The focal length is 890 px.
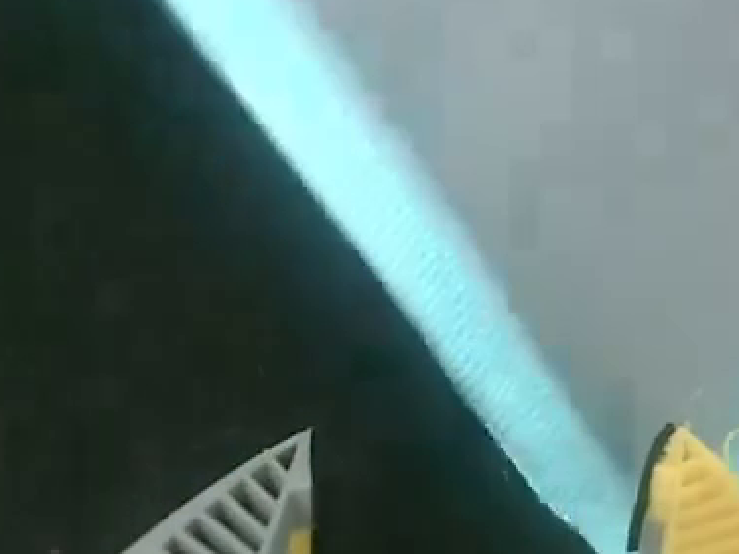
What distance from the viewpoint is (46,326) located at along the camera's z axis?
5.82 inches

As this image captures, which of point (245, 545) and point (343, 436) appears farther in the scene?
point (343, 436)

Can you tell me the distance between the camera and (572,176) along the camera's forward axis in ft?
0.454

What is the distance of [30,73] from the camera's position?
142 mm

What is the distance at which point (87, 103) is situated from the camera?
14.2 cm

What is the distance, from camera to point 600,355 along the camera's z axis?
137 mm

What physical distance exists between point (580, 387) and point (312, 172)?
0.054 m

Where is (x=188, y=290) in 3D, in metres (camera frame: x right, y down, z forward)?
(-0.029, 0.002, 0.145)

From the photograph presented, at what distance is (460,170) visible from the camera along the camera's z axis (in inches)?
5.55

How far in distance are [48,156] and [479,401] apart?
3.03 inches

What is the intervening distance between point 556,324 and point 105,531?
0.084 meters

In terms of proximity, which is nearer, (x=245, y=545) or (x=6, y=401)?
(x=245, y=545)

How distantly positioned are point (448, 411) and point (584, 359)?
0.025 metres

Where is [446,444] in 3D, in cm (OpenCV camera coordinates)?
(1.3, 2.8, 15.0)

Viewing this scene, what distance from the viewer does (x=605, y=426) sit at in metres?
0.139

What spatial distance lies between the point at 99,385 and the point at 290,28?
0.213 ft

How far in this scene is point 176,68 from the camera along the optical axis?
14.2 centimetres

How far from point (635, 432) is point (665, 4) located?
2.56 inches

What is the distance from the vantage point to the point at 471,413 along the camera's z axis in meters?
0.145

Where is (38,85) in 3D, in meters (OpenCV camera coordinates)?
(-0.050, -0.029, 0.142)
